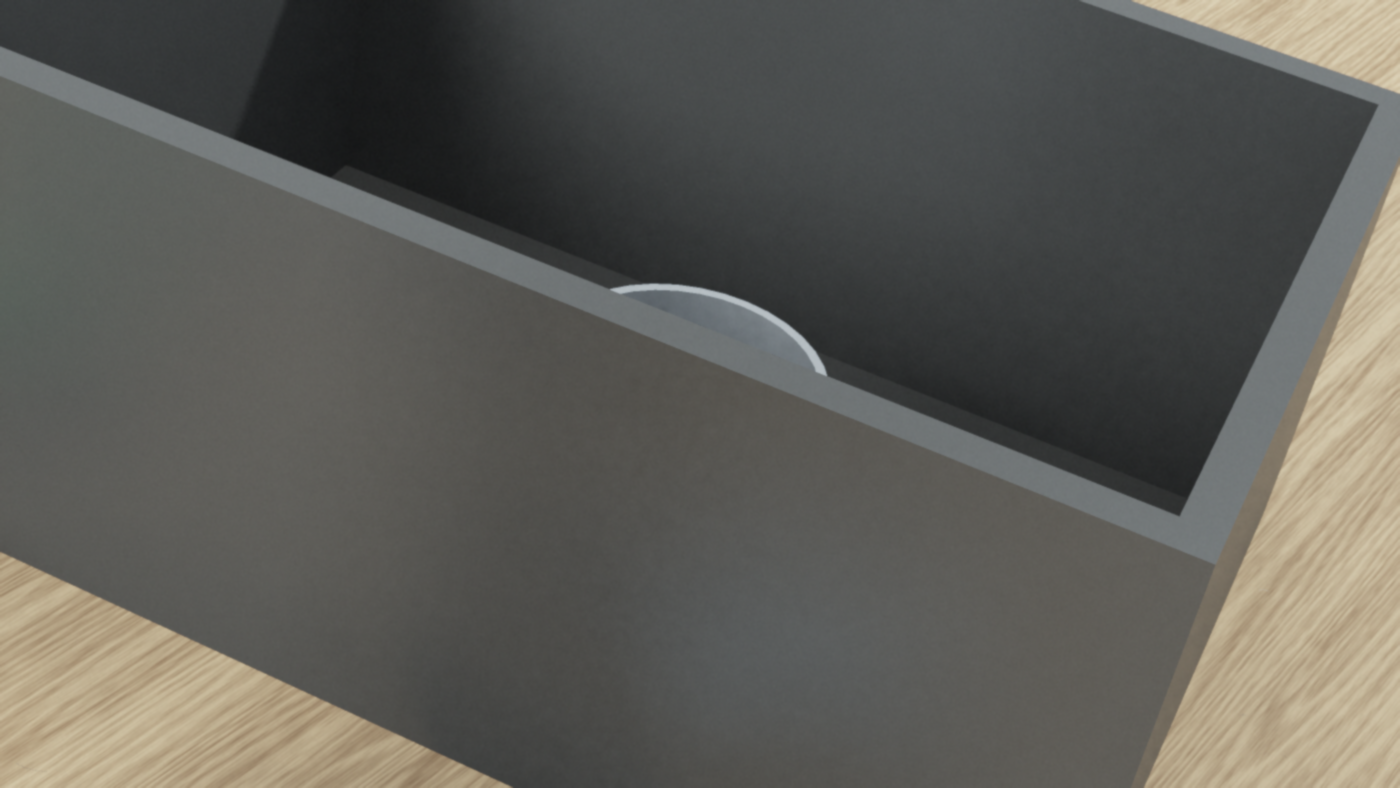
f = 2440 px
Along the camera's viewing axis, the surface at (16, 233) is 67 cm out.
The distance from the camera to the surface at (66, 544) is 73 cm.
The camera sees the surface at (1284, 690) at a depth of 79 cm.
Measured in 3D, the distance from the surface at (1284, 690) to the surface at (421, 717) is 28 cm.
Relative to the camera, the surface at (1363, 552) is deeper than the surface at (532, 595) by 19 cm.
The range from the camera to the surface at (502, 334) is 62 cm.
